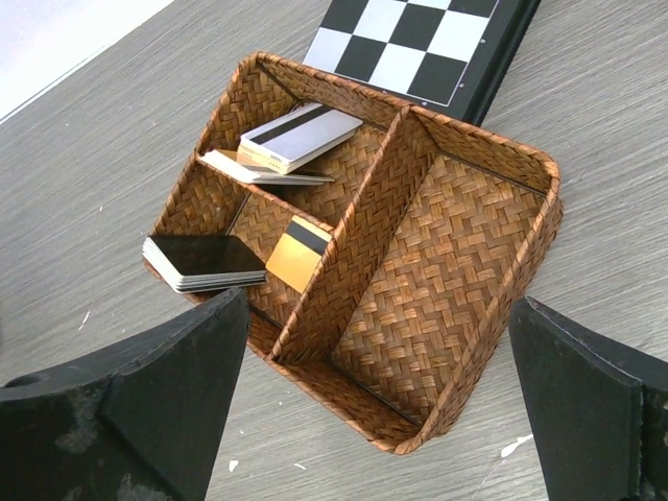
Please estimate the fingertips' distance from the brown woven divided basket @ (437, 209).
21 cm

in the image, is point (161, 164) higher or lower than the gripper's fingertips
higher

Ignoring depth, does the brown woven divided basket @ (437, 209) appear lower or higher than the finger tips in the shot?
higher

